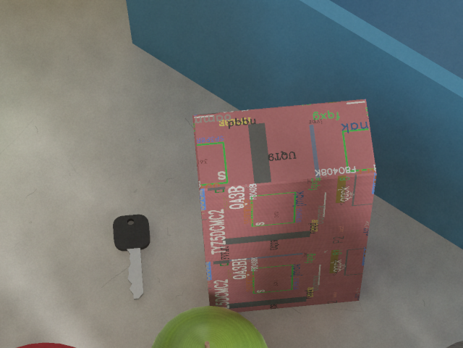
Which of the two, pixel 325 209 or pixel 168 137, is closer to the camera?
pixel 325 209

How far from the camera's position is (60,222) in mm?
1006

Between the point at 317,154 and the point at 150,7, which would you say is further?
the point at 150,7

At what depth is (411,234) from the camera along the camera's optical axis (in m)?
0.998

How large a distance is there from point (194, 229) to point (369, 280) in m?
0.107

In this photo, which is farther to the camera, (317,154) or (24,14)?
(24,14)

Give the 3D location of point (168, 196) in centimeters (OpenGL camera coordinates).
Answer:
(-3.7, -1.3, -101.1)

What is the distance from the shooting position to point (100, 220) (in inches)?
39.60

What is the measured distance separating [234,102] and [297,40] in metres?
0.128

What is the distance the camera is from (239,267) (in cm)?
91.7

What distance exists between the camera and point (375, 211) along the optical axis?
1005 millimetres

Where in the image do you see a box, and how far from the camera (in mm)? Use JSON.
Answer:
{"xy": [285, 204], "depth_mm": 845}

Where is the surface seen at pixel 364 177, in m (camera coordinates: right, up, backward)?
(0.064, -0.002, -0.825)

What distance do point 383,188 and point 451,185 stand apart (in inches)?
2.69

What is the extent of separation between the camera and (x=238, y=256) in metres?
0.902

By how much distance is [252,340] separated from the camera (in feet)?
3.010

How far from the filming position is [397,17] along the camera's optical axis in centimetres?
105.5

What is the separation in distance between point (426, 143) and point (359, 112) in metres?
0.087
